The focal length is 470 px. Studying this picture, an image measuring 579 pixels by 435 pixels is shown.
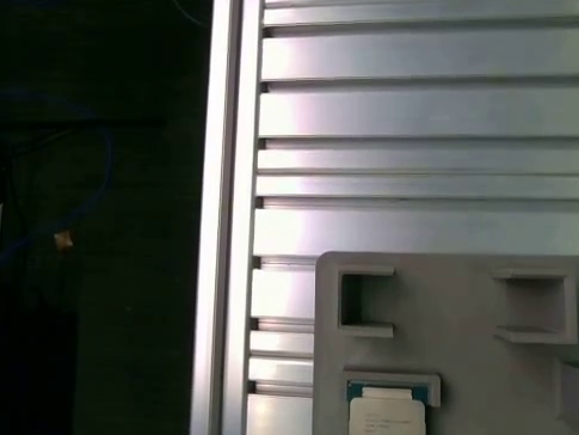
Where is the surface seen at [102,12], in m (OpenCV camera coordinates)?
(-0.492, -0.539, 1.275)

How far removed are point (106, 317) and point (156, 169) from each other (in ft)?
1.258

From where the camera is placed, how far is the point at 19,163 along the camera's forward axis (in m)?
1.252

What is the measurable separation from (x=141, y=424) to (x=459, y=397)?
104.7 centimetres

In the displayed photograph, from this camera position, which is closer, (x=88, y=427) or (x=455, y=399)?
(x=455, y=399)

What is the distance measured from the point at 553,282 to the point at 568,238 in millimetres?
48

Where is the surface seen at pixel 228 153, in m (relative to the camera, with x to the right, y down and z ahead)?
(-0.040, -0.042, 0.317)

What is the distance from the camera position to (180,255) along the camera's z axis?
3.807ft

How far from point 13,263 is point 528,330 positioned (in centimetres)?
127.7

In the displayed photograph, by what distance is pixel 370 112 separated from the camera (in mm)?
304

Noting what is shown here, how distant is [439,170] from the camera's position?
0.965 feet

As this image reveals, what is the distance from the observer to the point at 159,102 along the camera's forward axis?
3.993ft

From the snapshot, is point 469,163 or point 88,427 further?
point 88,427

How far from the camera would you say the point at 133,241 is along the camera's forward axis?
3.890 feet

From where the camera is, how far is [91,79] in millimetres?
1255

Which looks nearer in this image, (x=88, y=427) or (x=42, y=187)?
(x=88, y=427)

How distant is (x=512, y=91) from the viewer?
0.956 ft

